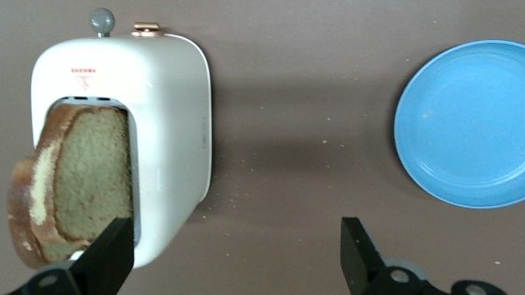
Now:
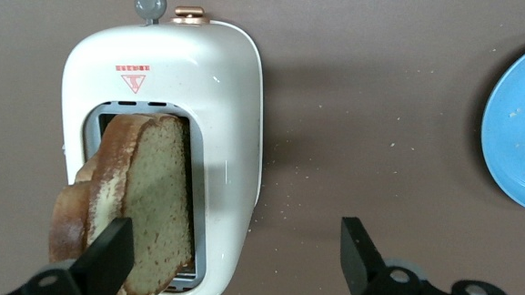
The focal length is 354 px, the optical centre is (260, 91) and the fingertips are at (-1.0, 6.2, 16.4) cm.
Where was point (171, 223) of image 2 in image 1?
[109, 191]
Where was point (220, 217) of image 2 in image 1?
[152, 191]
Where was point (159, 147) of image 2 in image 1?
[96, 129]
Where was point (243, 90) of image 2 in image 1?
[178, 91]
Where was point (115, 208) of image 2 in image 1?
[50, 167]
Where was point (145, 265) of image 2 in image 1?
[77, 216]
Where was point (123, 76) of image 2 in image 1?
[76, 77]
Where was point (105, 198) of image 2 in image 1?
[43, 160]
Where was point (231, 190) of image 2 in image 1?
[163, 171]
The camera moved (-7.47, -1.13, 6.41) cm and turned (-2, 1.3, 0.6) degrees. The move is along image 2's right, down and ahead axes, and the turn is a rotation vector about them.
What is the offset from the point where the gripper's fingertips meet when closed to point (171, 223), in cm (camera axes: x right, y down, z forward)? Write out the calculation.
Same point in image 1: (109, 191)
Lens distortion: small
Without the rotation = (109, 191) rotated by (2, -1.3, -0.6) degrees = (102, 180)
Parallax in x = 102 − 171 = -69 px
Pixels from centre = 102 − 260 = -158 px
Depth = (focal length × move right − pixels from centre × move ahead) ÷ parallax = (354 × (-7.47) − (-158) × 6.41) ÷ (-69) = (-2644.38 − (-1012.78)) ÷ (-69) = -1631.6 ÷ (-69) = 23.6 cm
Right of the camera = (x − centre x) × depth ÷ focal length = (171 − 260) × 23.6 ÷ 354 = -5.9 cm
Down from the camera = (y − centre y) × depth ÷ focal length = (223 − 91) × 23.6 ÷ 354 = 8.8 cm
Offset = (right, down, depth) − fingertips = (-5.9, 8.8, 23.6) − (-1.0, 6.2, 16.4) = (-4.9, 2.6, 7.2) cm
Between the fingers? no
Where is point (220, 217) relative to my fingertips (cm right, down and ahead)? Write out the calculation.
Same point in image 1: (152, 191)
Lens distortion: small
Without the rotation = (152, 191) rotated by (2, -1.3, -0.6) degrees = (145, 180)
Parallax in x = 145 − 220 = -75 px
Pixels from centre = 145 − 260 = -115 px
Depth = (focal length × move right − pixels from centre × move ahead) ÷ parallax = (354 × (-7.47) − (-115) × 6.41) ÷ (-75) = (-2644.38 − (-737.15)) ÷ (-75) = -1907.23 ÷ (-75) = 25.4 cm
Right of the camera = (x − centre x) × depth ÷ focal length = (220 − 260) × 25.4 ÷ 354 = -2.9 cm
Down from the camera = (y − centre y) × depth ÷ focal length = (217 − 91) × 25.4 ÷ 354 = 9.0 cm
Offset = (right, down, depth) − fingertips = (-2.9, 9.0, 25.4) − (-1.0, 6.2, 16.4) = (-1.9, 2.8, 9.0) cm
Between the fingers? no
